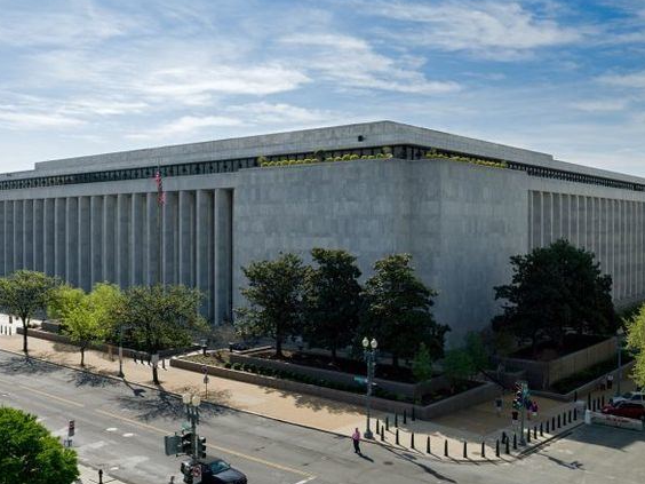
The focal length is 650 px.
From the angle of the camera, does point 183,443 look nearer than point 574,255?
Yes

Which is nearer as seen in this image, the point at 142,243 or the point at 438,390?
the point at 438,390

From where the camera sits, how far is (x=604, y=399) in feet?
152

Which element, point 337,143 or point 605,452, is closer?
point 605,452

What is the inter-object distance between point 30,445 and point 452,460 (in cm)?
2038

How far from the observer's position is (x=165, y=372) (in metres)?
51.3

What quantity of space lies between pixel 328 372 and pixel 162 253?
114 feet

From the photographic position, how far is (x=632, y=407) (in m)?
41.0

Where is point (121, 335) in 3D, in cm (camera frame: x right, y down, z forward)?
(-1579, 738, 5017)

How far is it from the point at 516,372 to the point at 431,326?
959 centimetres

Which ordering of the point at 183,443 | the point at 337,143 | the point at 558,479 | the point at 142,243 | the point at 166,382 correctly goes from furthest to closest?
the point at 142,243 → the point at 337,143 → the point at 166,382 → the point at 558,479 → the point at 183,443

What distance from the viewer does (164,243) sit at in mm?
74357

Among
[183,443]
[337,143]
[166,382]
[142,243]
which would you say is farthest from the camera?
[142,243]

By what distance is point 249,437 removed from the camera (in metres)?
35.2

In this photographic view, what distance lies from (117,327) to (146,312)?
4612mm

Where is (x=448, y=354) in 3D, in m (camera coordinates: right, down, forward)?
(8.46, 7.52, 43.88)

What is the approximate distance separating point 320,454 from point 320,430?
4.04m

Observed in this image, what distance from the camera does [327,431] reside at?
3660 centimetres

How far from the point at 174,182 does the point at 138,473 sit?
1868 inches

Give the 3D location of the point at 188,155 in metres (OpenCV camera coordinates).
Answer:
(-15.72, -10.17, 74.67)

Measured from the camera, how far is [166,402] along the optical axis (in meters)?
42.3

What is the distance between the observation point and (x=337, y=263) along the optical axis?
162 ft

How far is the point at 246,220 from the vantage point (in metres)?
63.8
